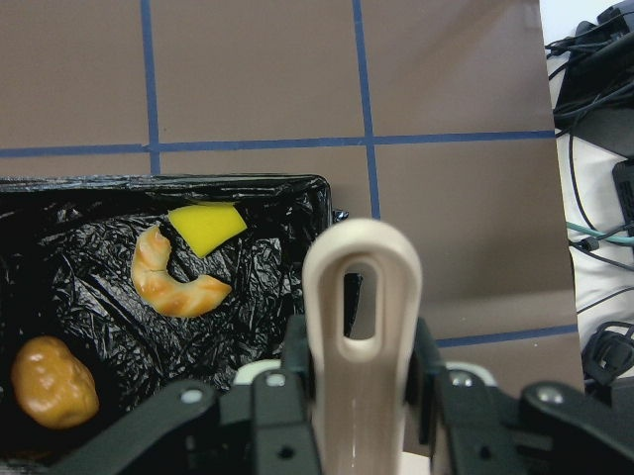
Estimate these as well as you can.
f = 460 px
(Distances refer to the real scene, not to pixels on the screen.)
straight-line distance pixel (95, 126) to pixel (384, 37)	35 centimeters
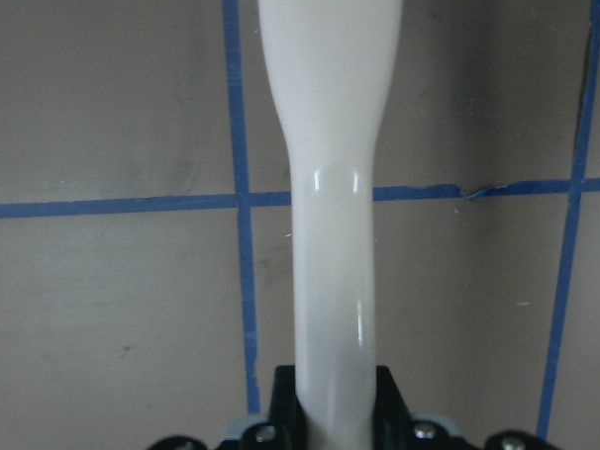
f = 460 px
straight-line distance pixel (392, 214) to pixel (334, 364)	21 centimeters
